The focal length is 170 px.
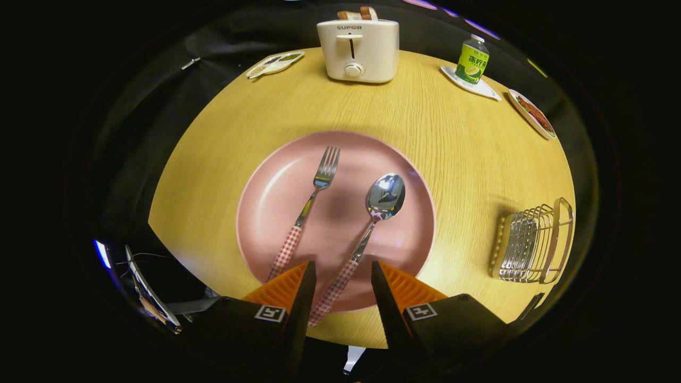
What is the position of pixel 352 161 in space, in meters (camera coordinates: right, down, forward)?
(0.008, -0.048, 0.194)

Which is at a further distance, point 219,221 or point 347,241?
point 219,221

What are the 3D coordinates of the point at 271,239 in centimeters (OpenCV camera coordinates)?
(-8.2, 5.1, 17.6)

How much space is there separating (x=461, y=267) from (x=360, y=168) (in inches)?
6.90

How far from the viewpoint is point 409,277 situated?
111mm

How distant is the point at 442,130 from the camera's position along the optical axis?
0.675 ft

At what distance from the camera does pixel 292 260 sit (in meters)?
0.167

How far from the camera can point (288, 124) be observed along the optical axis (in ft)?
0.765

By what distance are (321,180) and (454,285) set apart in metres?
0.205

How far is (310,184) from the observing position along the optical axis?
0.191 meters

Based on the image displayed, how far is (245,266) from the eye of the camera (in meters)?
0.174

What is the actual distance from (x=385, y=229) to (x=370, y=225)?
0.016 m

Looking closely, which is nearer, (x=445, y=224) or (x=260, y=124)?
(x=445, y=224)

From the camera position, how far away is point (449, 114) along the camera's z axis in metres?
0.216

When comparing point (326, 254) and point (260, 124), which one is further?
point (260, 124)

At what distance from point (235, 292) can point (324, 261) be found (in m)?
0.142

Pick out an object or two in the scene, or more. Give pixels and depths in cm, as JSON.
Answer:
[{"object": "pink plate", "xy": [266, 191], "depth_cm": 19.1}, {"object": "spoon", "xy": [367, 233], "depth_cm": 16.7}]

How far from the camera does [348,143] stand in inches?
7.52
